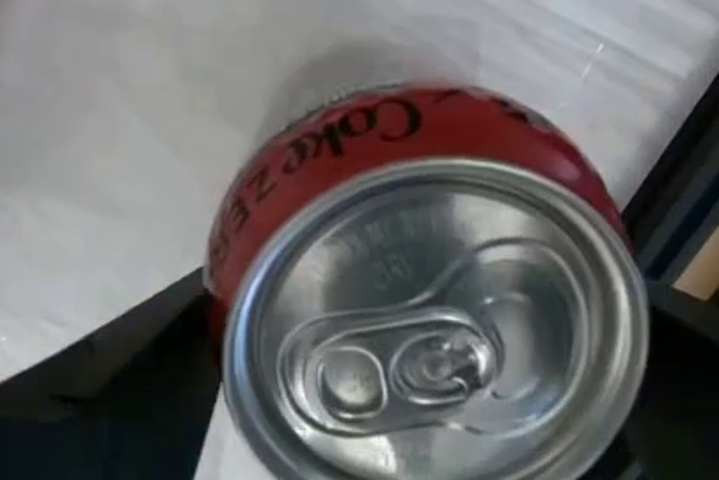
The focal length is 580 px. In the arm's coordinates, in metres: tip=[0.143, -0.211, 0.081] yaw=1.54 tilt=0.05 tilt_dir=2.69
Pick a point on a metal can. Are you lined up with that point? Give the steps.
Metal can: pixel (425, 280)
Where the gripper would land: (407, 300)
Error right in the picture: about -0.002 m
Error up in the picture: about 0.018 m
Picture right, in the arm's axes = (cos(yaw), sin(yaw)) = (cos(1.54), sin(1.54)) = (0.031, 1.000)
Picture up, in the arm's axes = (-sin(yaw), cos(yaw)) = (-1.000, 0.031)
Move = error right * picture right + error up * picture up = -0.002 * (0.031, 1.000) + 0.018 * (-1.000, 0.031) = (-0.018, -0.001) m
New position = tip + move = (0.143, -0.211) + (-0.018, -0.001) = (0.125, -0.212) m
Length of the move = sqrt((-0.018)^2 + (-0.001)^2) = 0.018 m
Lined up (within 0.02 m)? 0.018 < 0.02, so yes
